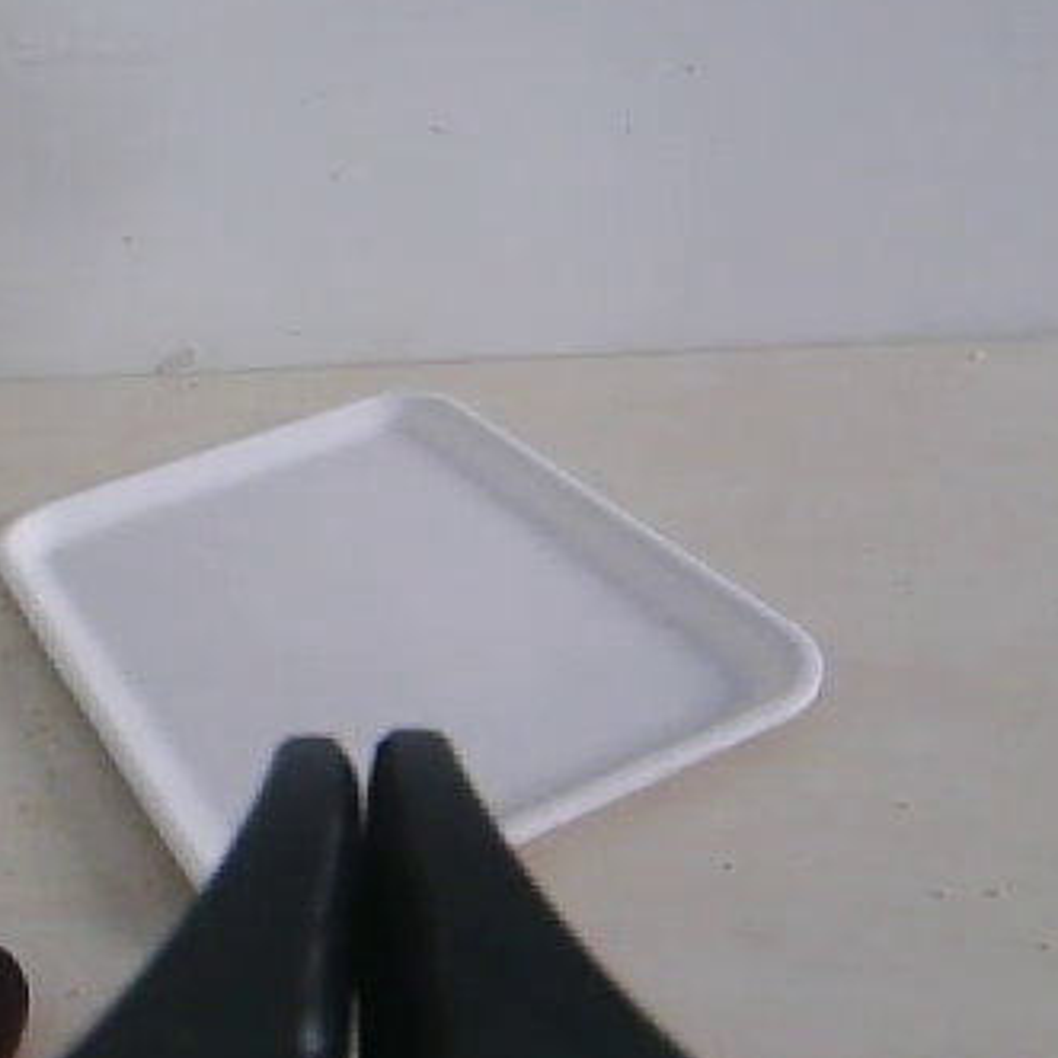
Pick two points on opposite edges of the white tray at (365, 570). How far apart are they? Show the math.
Actual size ≈ 19.7 cm
Edge pixels: (101, 733), (668, 544)
Size in the image = √((668 - 101)² + (733 - 544)²) = 598 px
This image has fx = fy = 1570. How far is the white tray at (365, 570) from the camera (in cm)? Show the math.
Depth = focal length · actual size / size in the image = 1570 · 19.7 / 598 = 51.7 cm
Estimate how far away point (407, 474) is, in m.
0.613
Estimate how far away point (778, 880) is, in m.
0.399
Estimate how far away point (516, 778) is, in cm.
44.4
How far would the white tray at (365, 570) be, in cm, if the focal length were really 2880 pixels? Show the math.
Depth = focal length · actual size / size in the image = 2880 · 19.7 / 598 = 94.9 cm
